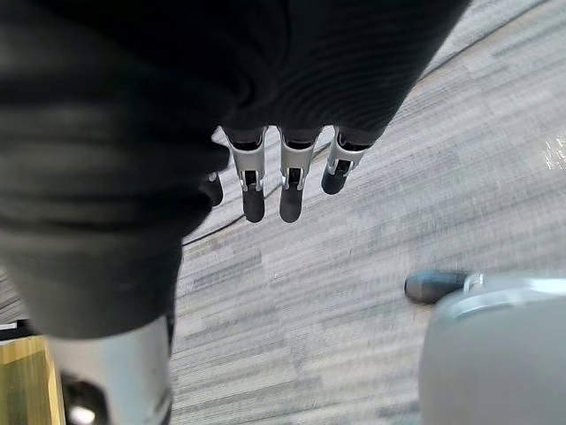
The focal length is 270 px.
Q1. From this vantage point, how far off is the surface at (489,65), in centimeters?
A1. 50.0

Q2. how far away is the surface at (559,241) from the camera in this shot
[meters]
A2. 0.415

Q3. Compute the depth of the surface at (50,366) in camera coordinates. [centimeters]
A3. 68.3

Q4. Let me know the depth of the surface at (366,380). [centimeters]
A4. 49.5

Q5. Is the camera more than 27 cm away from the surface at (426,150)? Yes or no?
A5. yes

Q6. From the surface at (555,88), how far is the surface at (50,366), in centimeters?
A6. 125.9

